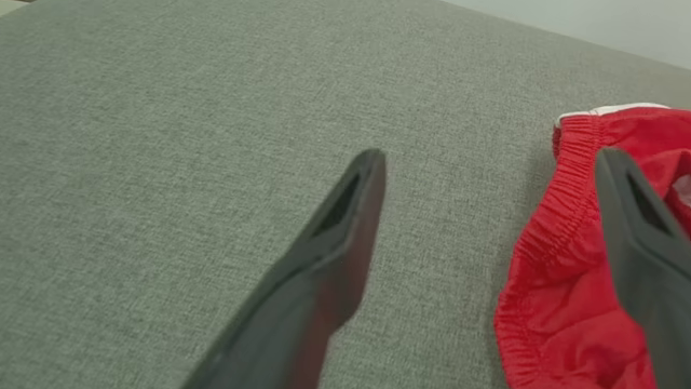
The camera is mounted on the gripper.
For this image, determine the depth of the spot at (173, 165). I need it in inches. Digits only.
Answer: 9.6
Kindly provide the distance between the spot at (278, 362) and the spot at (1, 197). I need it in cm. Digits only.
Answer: 20.1
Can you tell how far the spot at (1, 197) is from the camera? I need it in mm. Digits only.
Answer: 233
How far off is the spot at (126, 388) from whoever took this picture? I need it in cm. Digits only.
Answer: 18.5
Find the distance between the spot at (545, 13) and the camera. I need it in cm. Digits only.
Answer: 55.1
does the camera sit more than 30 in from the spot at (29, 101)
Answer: nope
